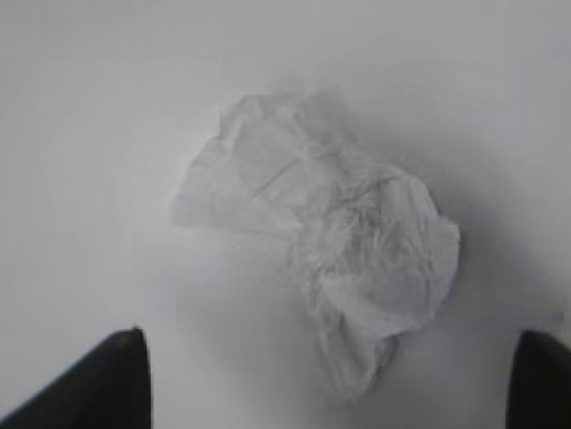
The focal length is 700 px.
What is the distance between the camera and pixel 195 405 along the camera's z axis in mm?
266

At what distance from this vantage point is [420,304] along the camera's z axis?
255 mm

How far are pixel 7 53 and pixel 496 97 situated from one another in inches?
7.49

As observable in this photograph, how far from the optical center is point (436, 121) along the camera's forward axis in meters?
0.275

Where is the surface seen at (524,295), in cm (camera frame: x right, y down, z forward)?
(9.5, 3.2, 27.6)

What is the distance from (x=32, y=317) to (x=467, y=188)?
0.568 ft

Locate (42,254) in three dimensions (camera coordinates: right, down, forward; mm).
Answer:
(-91, 15, 267)

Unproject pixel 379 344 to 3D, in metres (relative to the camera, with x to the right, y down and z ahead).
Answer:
(0.036, 0.050, 0.268)

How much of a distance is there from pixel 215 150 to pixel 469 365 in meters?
0.130

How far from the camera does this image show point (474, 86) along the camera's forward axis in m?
0.277

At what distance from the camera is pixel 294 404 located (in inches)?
10.55

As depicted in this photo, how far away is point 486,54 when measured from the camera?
277mm

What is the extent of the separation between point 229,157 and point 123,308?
0.069 m

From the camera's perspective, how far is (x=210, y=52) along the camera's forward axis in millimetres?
274

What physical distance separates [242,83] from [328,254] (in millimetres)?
75

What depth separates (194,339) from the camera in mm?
267

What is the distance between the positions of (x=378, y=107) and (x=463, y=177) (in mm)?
44

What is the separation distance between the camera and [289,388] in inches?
10.56
